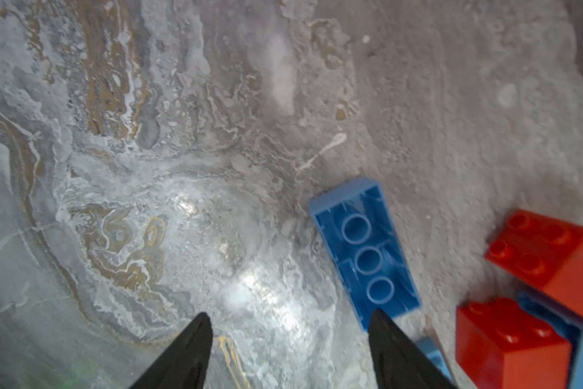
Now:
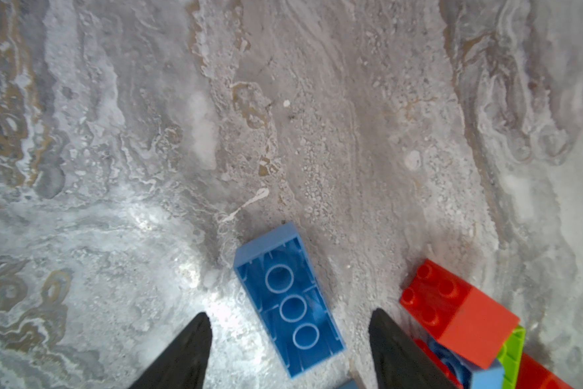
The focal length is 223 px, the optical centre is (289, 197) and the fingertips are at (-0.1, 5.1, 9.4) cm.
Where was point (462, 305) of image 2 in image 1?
[576, 250]
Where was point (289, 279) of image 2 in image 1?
[366, 230]
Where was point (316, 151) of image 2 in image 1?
[396, 90]
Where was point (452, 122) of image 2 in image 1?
[559, 46]
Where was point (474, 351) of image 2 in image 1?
out of view
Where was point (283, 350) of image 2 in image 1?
[357, 302]
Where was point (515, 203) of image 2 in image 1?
out of view
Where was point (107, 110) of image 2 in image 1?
[195, 60]
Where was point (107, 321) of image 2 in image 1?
[196, 265]
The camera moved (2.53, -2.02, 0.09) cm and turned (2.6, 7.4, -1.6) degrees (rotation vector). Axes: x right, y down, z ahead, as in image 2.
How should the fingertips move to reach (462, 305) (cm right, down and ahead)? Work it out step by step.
In image 1: (576, 250)
Lens distortion: small
With the camera's turn undone = (576, 250) rotated by (-2.6, -7.4, 1.6) degrees = (511, 259)
Shift in x = 511 − 462 = 49 px
Pixels from centre = 511 − 289 = 222 px
Depth = (focal length × move right − pixels from centre × move ahead) ÷ shift = (223 × 2.53 − 222 × 0.09) ÷ 49 = (564.19 − 19.98) ÷ 49 = 544.21 ÷ 49 = 11.1 cm
Right of the camera ≈ 8.7 cm
Down from the camera ≈ 5.0 cm
Offset = (right, down, depth) − fingertips = (8.7, 5.0, 11.1) − (-0.1, 5.1, 9.4) = (8.8, -0.1, 1.7) cm
Between the fingers? no
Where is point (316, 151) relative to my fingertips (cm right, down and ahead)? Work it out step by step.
In image 1: (396, 90)
Lens distortion: small
With the camera's turn undone = (396, 90) rotated by (-2.6, -7.4, 1.6) degrees = (363, 110)
Shift in x = 363 − 316 = 47 px
Pixels from centre = 363 − 289 = 74 px
Depth = (focal length × move right − pixels from centre × move ahead) ÷ shift = (223 × 2.53 − 74 × 0.09) ÷ 47 = (564.19 − 6.66) ÷ 47 = 557.53 ÷ 47 = 11.9 cm
Right of the camera ≈ 1.4 cm
Down from the camera ≈ -2.3 cm
Offset = (right, down, depth) − fingertips = (1.4, -2.3, 11.9) − (-0.1, 5.1, 9.4) = (1.5, -7.4, 2.5) cm
Between the fingers? no
